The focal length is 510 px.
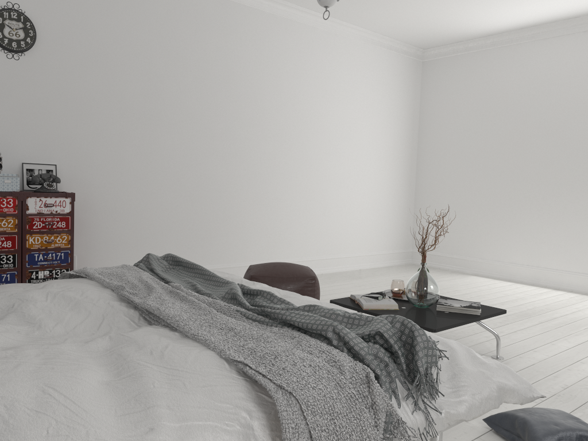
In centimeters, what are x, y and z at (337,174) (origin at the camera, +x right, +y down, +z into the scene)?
(54, -57, 630)

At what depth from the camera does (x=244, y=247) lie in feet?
17.9

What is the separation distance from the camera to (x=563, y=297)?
211 inches

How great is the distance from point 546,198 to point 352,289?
8.60 feet

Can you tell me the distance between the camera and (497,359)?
3.26m

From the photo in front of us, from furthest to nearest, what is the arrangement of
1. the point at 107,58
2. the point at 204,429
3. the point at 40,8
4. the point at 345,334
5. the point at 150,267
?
1. the point at 107,58
2. the point at 40,8
3. the point at 150,267
4. the point at 345,334
5. the point at 204,429

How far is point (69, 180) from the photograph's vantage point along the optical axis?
425 cm

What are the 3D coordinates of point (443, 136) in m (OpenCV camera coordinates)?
(2.05, -1.15, 6.98)

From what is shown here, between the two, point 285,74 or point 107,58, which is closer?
point 107,58

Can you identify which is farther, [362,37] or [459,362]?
[362,37]

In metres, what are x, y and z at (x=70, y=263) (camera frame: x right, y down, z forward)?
(-1.77, 0.34, 4.03)

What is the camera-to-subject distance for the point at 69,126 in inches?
166

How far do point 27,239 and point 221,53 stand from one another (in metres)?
2.56

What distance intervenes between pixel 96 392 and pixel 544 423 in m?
1.78

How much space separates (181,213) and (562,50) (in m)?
4.63

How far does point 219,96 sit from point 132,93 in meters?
0.91

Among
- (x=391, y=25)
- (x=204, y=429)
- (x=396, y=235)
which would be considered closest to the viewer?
(x=204, y=429)

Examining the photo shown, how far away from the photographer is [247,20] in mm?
5267

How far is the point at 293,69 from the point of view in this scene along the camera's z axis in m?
5.72

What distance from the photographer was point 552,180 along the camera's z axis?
5.90 metres

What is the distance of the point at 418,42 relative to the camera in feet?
22.2

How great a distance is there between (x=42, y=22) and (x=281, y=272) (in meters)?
2.73

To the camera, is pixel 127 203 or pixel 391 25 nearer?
pixel 127 203
